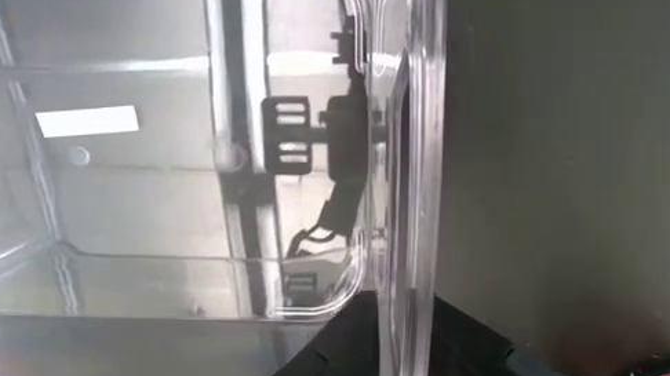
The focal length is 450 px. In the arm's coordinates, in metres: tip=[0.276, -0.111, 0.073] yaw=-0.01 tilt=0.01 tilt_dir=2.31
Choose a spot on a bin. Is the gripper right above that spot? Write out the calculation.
Bin: at (146, 214)
Going straight down, the gripper lands at: (383, 222)
Offset right in the image ≈ -0.099 m
Offset up in the image ≈ 0.002 m
Image right, in the arm's axes = (cos(yaw), sin(yaw)) = (cos(-0.01), sin(-0.01)) = (1.000, -0.010)
Image up, in the arm's axes = (-sin(yaw), cos(yaw)) = (0.010, 1.000)
Move = offset right * image right + offset up * image up = -0.099 * (1.000, -0.010) + 0.002 * (0.010, 1.000) = (-0.099, 0.003) m
Target = tip + move = (0.276, -0.111) + (-0.099, 0.003) = (0.177, -0.108) m
Length of the move = sqrt((-0.099)^2 + 0.003^2) = 0.099 m
Lined up (within 0.02 m)? 0.099 >= 0.02, so no
